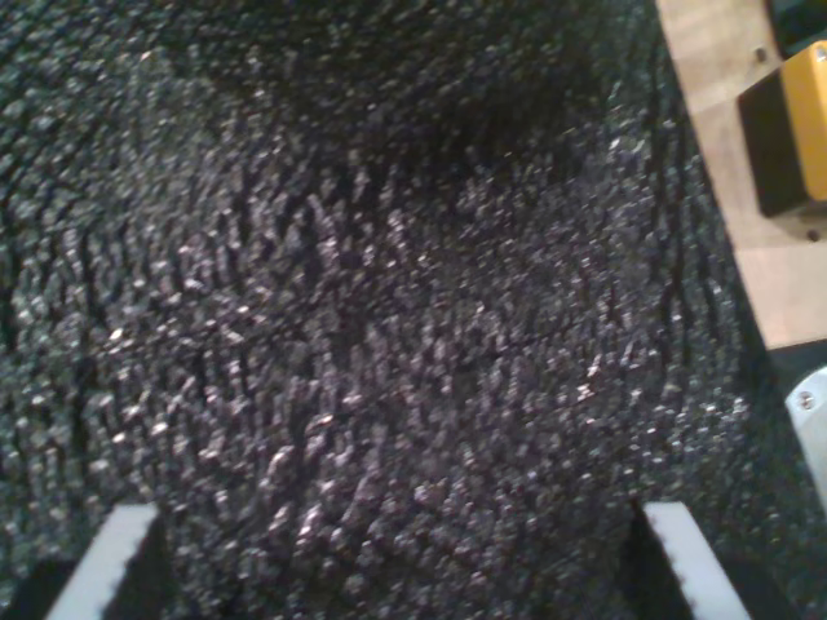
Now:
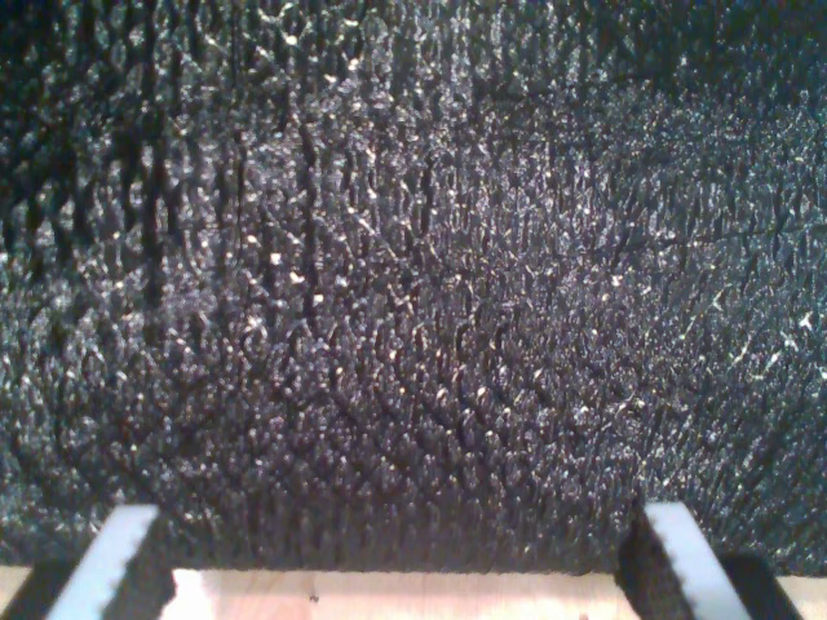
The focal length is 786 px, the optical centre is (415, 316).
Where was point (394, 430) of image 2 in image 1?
out of view
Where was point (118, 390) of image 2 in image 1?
out of view
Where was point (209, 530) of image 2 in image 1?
out of view
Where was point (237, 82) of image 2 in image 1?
out of view
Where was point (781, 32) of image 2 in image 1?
[421, 178]
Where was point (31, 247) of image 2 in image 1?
out of view
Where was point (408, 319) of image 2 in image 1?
hidden
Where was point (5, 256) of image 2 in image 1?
out of view
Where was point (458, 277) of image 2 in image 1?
hidden
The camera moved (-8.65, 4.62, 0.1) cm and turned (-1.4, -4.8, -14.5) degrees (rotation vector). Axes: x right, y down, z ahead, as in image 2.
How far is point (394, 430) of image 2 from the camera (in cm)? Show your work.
In image 1: out of view, so can't triangulate
Depth by eye ≈ 23.9 cm
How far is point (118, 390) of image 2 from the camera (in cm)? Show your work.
In image 1: out of view, so can't triangulate
Depth by eye ≈ 22.7 cm
